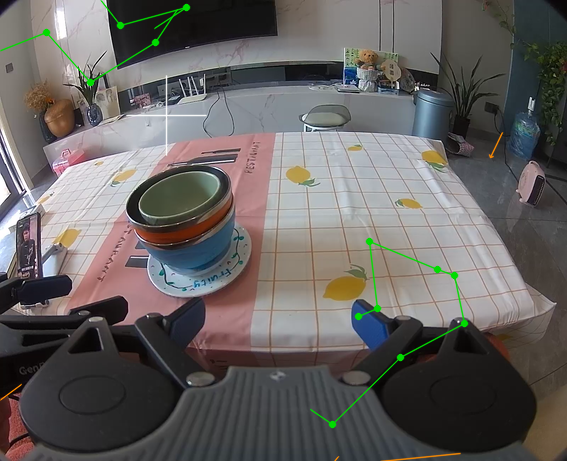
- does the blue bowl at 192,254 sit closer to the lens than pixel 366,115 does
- Yep
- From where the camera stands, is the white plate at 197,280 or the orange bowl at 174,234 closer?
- The orange bowl
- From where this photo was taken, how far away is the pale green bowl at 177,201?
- 11 in
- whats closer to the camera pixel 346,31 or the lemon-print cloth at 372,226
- The lemon-print cloth at 372,226
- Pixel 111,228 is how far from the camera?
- 16 in
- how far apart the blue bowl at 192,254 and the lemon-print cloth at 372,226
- 9 in
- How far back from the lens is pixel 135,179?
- 21 in
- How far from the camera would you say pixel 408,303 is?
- 10 in
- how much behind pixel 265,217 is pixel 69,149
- 49 in
